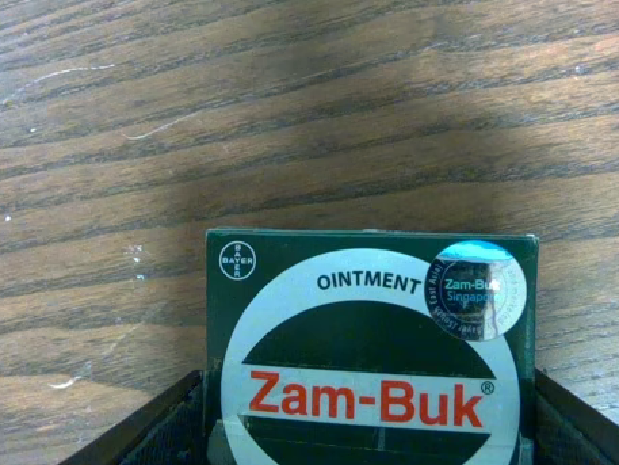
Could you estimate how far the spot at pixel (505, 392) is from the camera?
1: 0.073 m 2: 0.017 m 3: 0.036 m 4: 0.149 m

1

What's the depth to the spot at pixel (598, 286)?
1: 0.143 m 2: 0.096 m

2

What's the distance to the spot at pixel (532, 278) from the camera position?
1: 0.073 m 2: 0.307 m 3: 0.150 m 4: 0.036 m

1

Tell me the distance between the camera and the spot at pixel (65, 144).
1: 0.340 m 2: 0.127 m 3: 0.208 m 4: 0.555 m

2

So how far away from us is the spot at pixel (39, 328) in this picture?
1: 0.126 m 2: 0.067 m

1

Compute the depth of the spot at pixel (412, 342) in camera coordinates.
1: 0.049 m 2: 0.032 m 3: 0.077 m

3

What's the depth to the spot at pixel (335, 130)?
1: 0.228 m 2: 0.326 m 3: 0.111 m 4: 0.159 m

3

